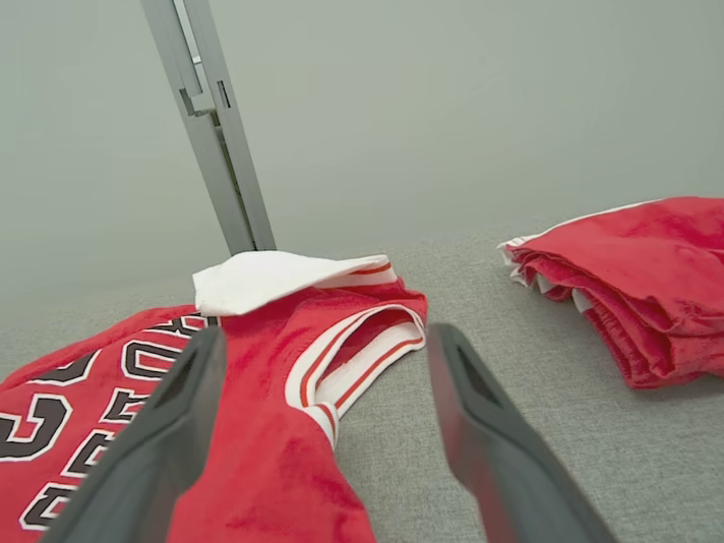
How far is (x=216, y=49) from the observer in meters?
0.645

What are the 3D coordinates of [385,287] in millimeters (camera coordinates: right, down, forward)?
(16, 11, 341)

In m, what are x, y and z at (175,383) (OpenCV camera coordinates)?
(-0.034, 0.021, 0.088)

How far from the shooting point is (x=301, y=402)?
0.823ft

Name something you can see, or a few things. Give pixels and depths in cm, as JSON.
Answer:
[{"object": "folded red garment", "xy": [715, 283], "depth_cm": 26.3}]

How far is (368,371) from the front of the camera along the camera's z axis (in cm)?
29.1

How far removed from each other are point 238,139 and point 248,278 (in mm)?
402

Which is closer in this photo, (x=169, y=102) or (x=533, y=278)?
(x=533, y=278)

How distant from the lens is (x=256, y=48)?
64.7 cm

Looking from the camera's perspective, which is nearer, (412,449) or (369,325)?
(412,449)

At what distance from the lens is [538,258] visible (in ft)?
1.020

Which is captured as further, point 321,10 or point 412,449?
point 321,10

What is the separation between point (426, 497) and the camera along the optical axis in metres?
0.221

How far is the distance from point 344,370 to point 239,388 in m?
0.061

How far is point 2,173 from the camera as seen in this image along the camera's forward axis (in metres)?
0.709

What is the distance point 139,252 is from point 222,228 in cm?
14.6

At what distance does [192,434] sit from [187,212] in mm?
714

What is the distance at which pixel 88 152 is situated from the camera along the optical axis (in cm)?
70.1
